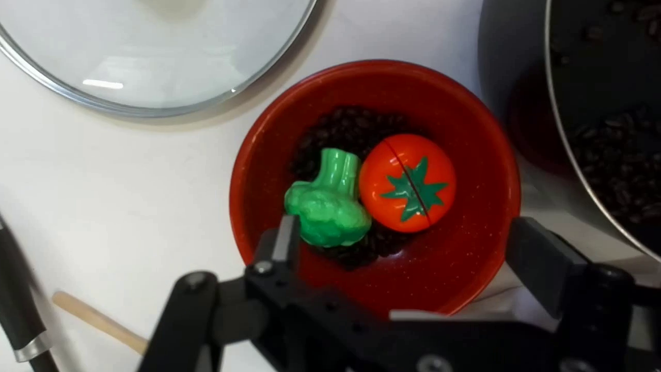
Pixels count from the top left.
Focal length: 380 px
Camera-to-green toy broccoli at pixel (331,206) range? Roughly is fine.
21 centimeters
How far does the camera sit from the orange bowl at pixel (464,268)? Roughly is fine.
21 centimeters
How far off is the red toy tomato at pixel (407,181) from whoever took this picture? Roughly is fine.
21 centimeters
How far from the green toy broccoli at pixel (331,206) is the red toy tomato at pixel (407,181)? Roughly is fine.
4 centimeters
